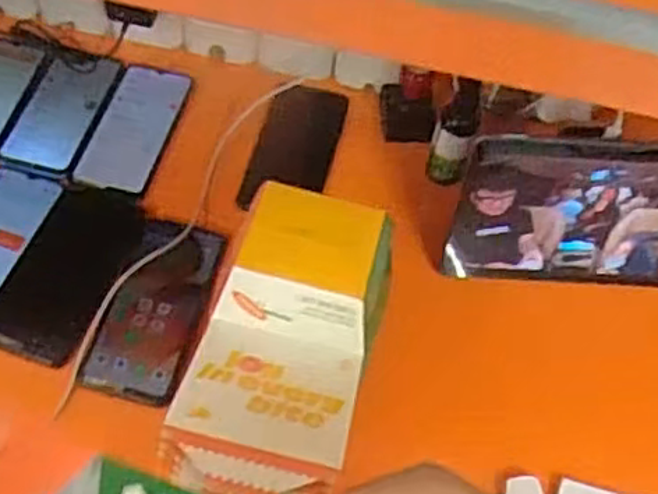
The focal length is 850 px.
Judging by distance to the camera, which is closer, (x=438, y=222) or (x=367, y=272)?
(x=367, y=272)

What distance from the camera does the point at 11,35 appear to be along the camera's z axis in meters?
0.871

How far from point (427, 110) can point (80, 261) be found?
36.8 cm

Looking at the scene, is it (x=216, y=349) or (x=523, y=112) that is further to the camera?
(x=523, y=112)

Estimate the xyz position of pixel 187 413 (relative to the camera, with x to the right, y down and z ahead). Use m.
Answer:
(-0.085, 0.100, 0.505)

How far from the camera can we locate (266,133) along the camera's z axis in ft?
2.789

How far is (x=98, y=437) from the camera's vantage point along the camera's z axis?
2.214ft

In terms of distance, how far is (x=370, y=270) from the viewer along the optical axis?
575 mm

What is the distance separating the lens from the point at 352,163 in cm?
83.6

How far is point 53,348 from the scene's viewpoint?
704mm

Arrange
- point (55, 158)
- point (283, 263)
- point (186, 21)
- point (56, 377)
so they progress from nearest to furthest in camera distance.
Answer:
point (283, 263), point (56, 377), point (55, 158), point (186, 21)

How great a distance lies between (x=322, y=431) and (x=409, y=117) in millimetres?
425

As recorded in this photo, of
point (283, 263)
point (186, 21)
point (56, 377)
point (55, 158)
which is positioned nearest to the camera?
point (283, 263)

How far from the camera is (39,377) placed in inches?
27.15

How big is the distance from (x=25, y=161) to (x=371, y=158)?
332mm

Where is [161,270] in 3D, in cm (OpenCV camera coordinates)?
(-14.5, 2.0, 72.4)

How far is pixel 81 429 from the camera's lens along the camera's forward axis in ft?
2.203

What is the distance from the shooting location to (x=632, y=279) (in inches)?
30.73

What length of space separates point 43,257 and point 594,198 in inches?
18.73

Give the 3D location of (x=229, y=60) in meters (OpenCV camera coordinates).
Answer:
(-0.107, -0.199, 0.903)

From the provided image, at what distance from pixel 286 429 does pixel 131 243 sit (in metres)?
0.325

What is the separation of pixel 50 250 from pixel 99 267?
46 mm

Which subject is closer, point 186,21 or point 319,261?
point 319,261
